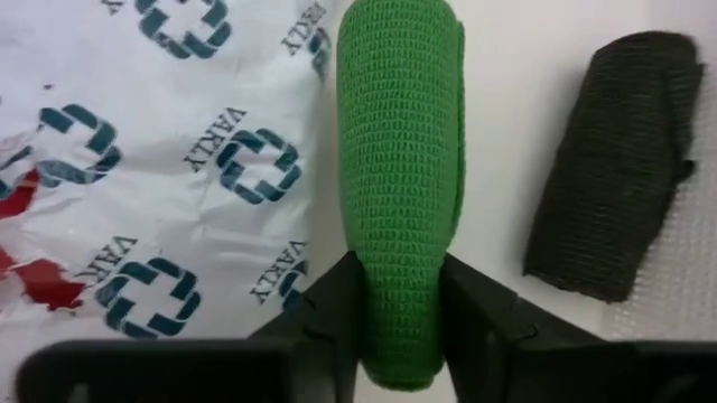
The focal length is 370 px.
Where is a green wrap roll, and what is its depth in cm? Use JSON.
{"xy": [401, 168], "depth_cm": 9.0}
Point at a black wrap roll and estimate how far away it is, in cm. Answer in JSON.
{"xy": [610, 168], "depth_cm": 14.0}
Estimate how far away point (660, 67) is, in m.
0.14
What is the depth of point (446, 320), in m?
0.09
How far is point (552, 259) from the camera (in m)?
0.15
